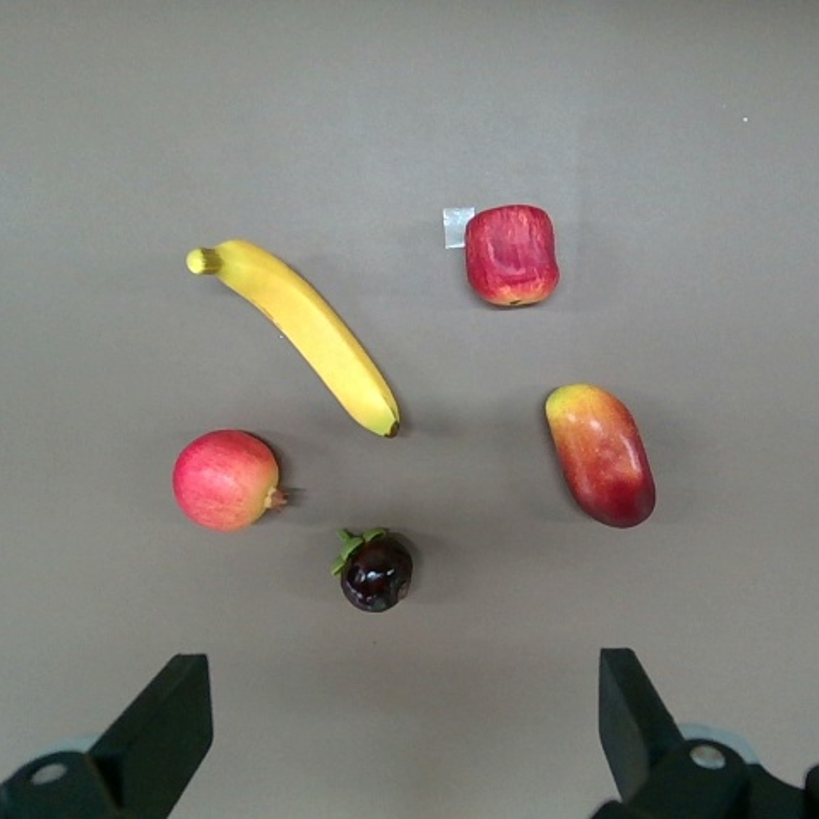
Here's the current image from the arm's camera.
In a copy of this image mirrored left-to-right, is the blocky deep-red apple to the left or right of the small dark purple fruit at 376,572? left
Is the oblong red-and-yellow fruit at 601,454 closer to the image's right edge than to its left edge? yes
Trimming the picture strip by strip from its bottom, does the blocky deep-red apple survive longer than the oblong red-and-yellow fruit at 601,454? yes
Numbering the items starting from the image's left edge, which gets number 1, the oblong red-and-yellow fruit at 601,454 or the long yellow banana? the long yellow banana
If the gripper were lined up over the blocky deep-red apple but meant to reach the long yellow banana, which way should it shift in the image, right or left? left
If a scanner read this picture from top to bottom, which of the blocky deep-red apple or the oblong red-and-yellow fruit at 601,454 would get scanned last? the oblong red-and-yellow fruit
